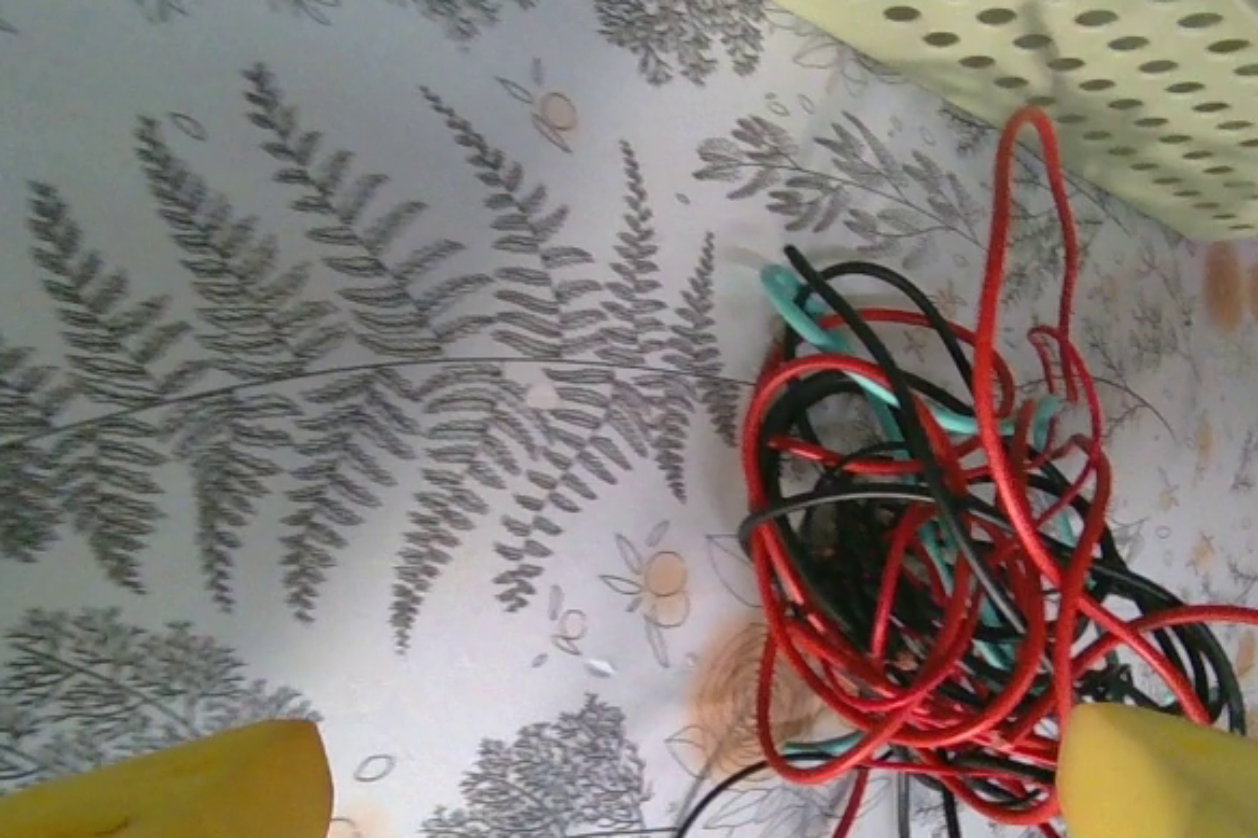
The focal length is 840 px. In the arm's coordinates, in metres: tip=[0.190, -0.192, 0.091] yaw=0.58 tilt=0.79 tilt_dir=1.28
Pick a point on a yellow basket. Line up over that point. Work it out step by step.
Yellow basket: at (1190, 57)
Where the gripper would land: (435, 644)
Error right in the image ≈ 0.159 m
Error up in the image ≈ 0.128 m
Image right, in the arm's axes = (cos(yaw), sin(yaw)) = (cos(0.58), sin(0.58)) = (0.836, 0.548)
Image up, in the arm's axes = (-sin(yaw), cos(yaw)) = (-0.548, 0.836)
Move = error right · image right + error up · image up = 0.159 · (0.836, 0.548) + 0.128 · (-0.548, 0.836) = (0.063, 0.194) m
New position = tip + move = (0.190, -0.192) + (0.063, 0.194) = (0.253, 0.002) m
Distance to move = √(0.063² + 0.194²) = 0.204 m
Lined up to begin with (within 0.02 m)? 0.204 ≥ 0.02, so no
